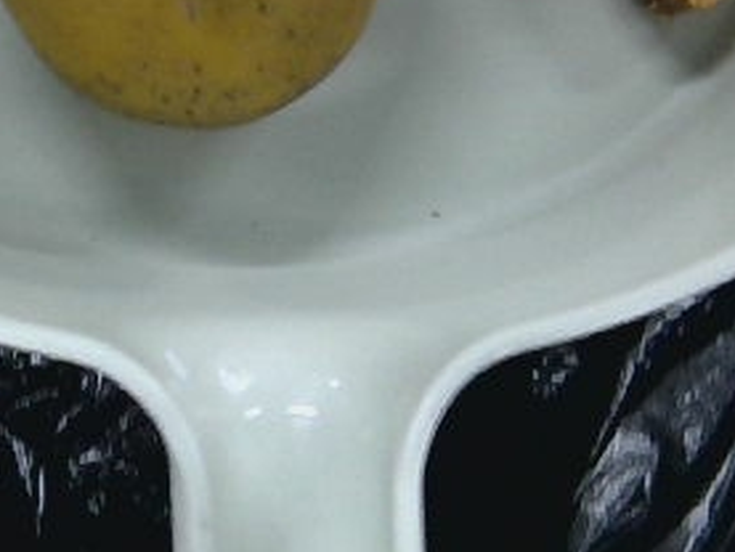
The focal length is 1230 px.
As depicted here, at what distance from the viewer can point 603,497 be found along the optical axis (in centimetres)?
31.0

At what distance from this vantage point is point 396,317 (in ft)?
0.527

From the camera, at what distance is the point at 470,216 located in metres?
0.201

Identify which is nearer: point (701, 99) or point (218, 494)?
point (218, 494)

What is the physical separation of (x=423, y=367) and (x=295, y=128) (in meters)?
0.065

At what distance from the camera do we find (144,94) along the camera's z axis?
168 mm

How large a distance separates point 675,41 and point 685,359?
118 mm

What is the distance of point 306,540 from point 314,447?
0.011 m

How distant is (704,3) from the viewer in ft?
0.669

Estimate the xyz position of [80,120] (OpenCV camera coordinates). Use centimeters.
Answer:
(-4.6, -2.5, 19.6)

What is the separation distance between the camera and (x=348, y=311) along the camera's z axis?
16.1cm

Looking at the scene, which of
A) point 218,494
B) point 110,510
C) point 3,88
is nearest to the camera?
point 218,494

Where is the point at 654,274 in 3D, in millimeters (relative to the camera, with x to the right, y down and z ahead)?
(35, 0, 159)

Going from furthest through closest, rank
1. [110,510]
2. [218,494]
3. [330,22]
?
1. [110,510]
2. [330,22]
3. [218,494]

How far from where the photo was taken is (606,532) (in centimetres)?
31.1

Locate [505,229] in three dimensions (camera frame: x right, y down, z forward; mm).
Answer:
(21, -7, 196)

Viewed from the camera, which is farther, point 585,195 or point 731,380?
point 731,380

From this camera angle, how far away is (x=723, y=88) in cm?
20.4

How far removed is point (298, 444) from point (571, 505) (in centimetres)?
17.6

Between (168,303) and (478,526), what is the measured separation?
0.164 metres

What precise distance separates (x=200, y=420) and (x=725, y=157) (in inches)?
3.47

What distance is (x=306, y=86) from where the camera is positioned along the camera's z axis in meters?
0.179

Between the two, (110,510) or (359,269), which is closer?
(359,269)
